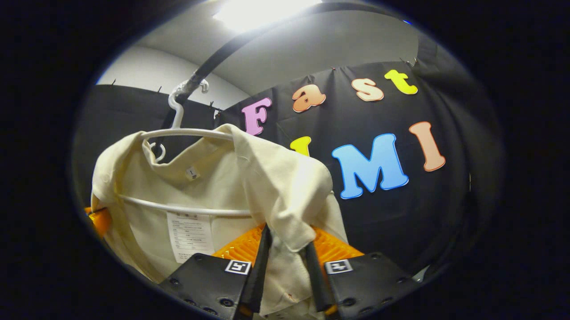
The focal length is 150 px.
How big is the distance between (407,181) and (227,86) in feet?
9.535

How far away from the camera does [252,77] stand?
215.9 centimetres

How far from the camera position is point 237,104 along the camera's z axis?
1115mm

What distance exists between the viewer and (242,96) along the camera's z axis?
2.454 m

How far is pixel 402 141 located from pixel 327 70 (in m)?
0.782

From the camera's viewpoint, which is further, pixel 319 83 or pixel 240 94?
pixel 240 94

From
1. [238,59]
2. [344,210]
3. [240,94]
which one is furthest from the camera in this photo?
[240,94]

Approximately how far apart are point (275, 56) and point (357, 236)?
2.717 m

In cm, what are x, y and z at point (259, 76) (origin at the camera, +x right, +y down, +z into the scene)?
(-48.8, -183.8, 214.5)

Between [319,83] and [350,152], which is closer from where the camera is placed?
[350,152]

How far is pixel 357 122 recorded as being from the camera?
2.153 ft

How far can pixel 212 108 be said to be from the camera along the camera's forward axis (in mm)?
1210

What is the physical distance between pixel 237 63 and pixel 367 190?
266.0 cm

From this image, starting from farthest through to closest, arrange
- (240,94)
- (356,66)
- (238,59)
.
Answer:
(240,94)
(238,59)
(356,66)

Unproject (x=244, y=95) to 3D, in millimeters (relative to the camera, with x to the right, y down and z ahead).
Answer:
(-851, -1574, 2501)

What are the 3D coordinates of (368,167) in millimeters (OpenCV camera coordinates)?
(387, 23, 596)

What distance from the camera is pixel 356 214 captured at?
1.908 ft

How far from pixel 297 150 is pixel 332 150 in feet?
0.641

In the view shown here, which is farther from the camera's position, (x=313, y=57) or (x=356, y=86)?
(x=313, y=57)

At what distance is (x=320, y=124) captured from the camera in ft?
2.468

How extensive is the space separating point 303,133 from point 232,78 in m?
2.348

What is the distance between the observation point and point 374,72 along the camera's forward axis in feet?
2.119

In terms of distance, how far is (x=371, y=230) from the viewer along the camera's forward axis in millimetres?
527
